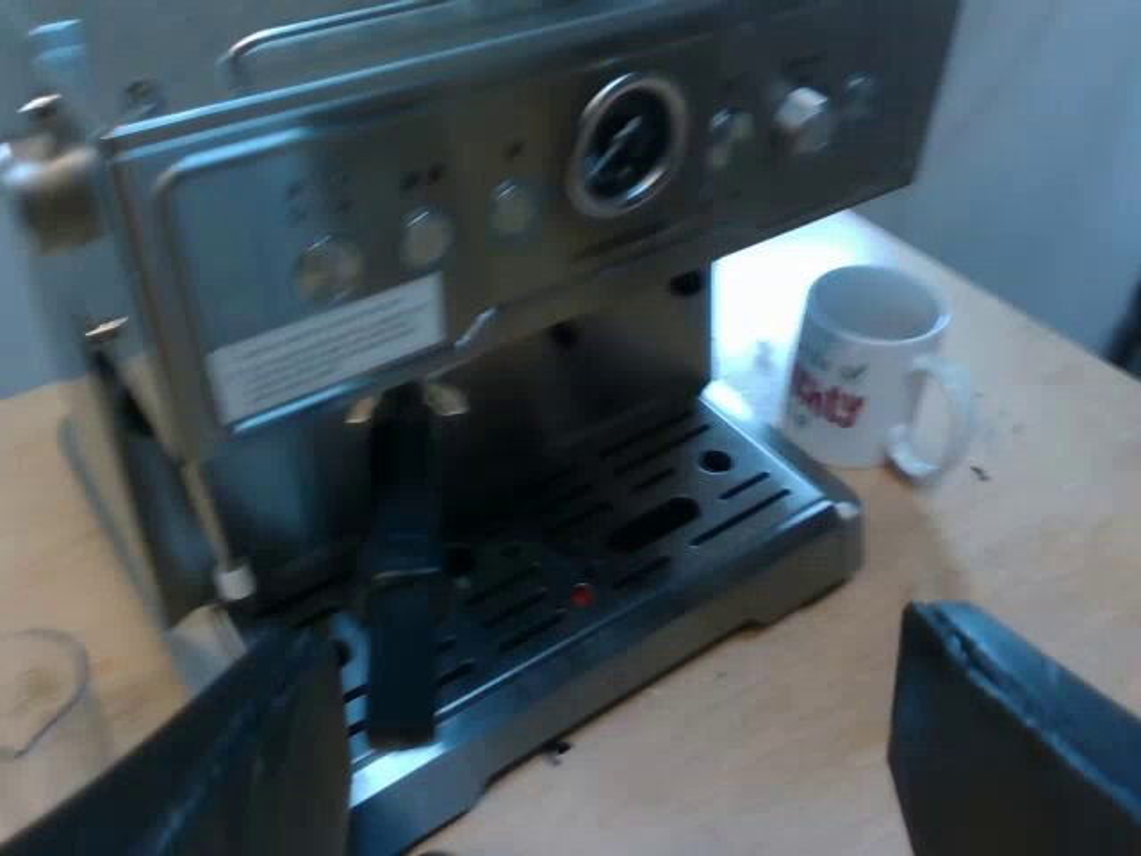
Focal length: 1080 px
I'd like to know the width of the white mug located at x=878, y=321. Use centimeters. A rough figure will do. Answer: Looks like 10 cm.
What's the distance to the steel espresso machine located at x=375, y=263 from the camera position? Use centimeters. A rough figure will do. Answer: Estimated at 30 cm.
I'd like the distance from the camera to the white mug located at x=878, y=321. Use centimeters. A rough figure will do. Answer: The white mug located at x=878, y=321 sits about 66 cm away.
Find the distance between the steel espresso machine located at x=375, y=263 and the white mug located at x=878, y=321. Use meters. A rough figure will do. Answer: It's about 0.43 m.
